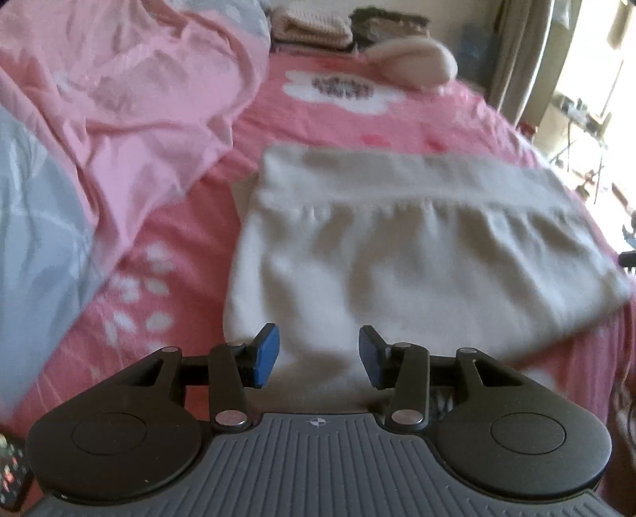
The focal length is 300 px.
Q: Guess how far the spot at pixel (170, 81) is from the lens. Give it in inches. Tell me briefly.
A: It's roughly 11.2 inches from the lens.
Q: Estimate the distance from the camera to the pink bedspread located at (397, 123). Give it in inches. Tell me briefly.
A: About 17.4 inches from the camera.
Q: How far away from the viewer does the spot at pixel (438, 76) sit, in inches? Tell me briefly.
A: 19.9 inches from the camera.
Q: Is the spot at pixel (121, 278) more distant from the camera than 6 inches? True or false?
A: true
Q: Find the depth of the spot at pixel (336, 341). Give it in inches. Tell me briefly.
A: The camera is 7.0 inches from the spot at pixel (336, 341).
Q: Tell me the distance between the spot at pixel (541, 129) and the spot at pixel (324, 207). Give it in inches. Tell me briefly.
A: Best guess: 83.8 inches.
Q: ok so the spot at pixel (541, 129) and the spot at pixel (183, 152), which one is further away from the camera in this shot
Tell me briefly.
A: It's the spot at pixel (541, 129).
